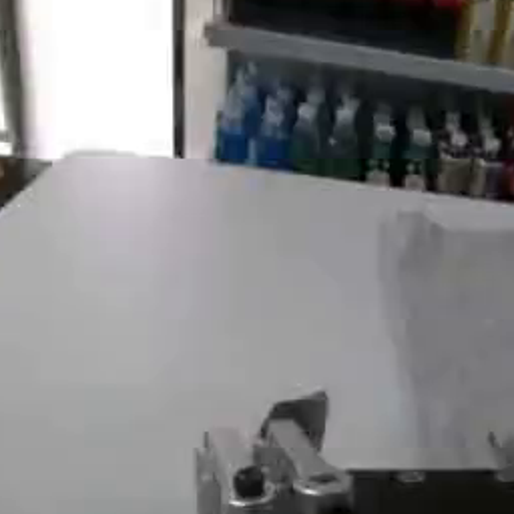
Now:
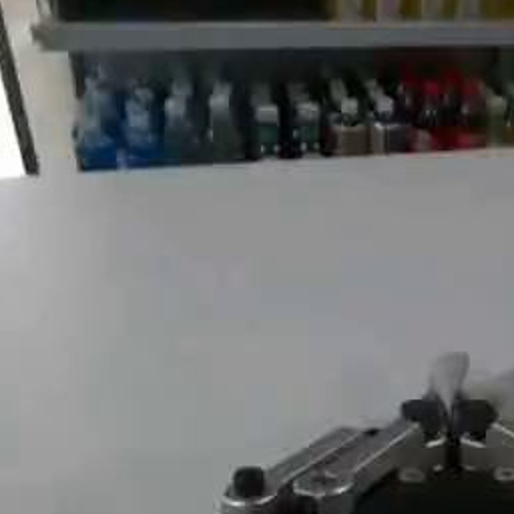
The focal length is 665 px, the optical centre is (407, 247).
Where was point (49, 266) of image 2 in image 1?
[185, 229]
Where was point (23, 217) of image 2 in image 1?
[178, 198]
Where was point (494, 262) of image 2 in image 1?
[511, 299]
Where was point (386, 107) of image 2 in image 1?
[493, 146]
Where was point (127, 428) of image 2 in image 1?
[215, 350]
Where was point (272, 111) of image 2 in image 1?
[389, 131]
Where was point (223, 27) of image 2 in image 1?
[362, 50]
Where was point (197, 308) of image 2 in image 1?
[280, 282]
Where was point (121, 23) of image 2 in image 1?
[277, 33]
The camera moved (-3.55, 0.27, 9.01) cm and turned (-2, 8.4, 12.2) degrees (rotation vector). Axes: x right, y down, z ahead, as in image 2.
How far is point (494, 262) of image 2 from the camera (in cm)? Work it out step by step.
Same point in image 1: (511, 299)
Lens distortion: small
With the camera's turn undone = (511, 299) rotated by (2, -8.4, -12.2) degrees = (419, 263)
Shift in x = 419 - 494 = -75 px
Pixels from centre = 419 - 407 = 12 px
Depth = (focal length · move right - pixels from centre · move ahead) / shift = (665 · (-3.55) - 12 · 9.01) / (-75) = (-2360.75 - 108.12) / (-75) = -2468.87 / (-75) = 32.9 cm
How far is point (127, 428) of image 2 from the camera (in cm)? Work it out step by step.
Same point in image 1: (215, 350)
Lens distortion: small
With the camera's turn undone = (215, 350) rotated by (2, -8.4, -12.2) degrees = (132, 382)
Shift in y = 382 - 428 = -46 px
Pixels from centre = 382 - 247 = 135 px
Depth = (focal length · move down - pixels from centre · move ahead) / shift = (665 · 0.27 - 135 · 9.01) / (-46) = (179.55 - 1216.35) / (-46) = -1036.8 / (-46) = 22.5 cm
